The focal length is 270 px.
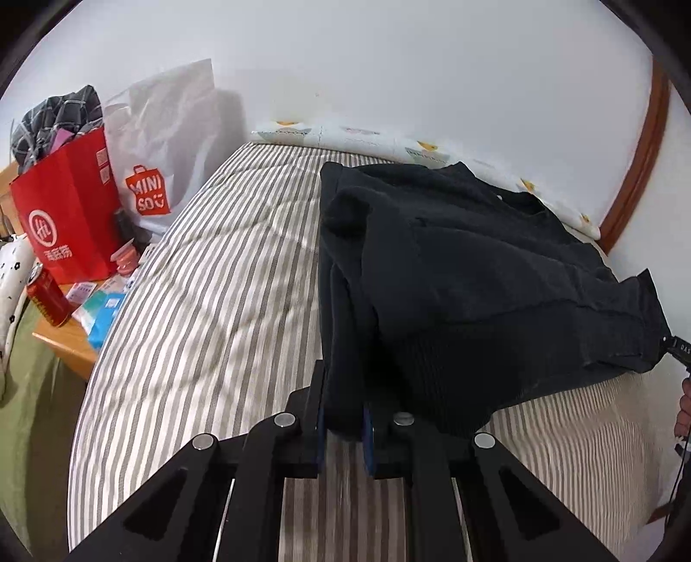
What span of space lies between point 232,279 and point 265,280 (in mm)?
25

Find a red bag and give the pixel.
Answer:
[65, 216]

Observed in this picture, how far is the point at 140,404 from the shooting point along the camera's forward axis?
0.11 meters

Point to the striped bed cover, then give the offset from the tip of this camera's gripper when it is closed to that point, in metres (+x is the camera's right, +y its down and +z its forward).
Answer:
(207, 294), offset (-0.095, -0.039, 0.043)

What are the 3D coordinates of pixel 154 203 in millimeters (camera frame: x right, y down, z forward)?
(-321, -167, 353)

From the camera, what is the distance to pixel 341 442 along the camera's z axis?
12.6 centimetres

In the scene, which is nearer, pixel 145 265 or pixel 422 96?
pixel 145 265

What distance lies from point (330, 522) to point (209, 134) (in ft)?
1.65

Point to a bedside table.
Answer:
[65,337]

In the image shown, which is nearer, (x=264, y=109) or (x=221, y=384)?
(x=221, y=384)

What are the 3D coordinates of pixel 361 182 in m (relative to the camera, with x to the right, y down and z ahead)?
(0.022, -0.125, 0.261)

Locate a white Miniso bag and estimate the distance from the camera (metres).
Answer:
(160, 164), 0.305 metres

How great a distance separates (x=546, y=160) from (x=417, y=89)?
13.52 inches

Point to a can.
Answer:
(45, 296)

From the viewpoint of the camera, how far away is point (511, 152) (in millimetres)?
410

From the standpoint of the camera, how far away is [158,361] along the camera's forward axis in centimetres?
13.4

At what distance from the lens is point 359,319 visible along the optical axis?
0.373 ft

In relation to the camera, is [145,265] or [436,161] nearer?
[145,265]

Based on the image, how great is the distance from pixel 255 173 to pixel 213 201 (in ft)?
0.27

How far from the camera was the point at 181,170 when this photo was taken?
33.4 centimetres

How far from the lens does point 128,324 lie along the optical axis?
0.14 meters

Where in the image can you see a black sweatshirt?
(467, 260)

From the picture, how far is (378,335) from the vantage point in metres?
0.11
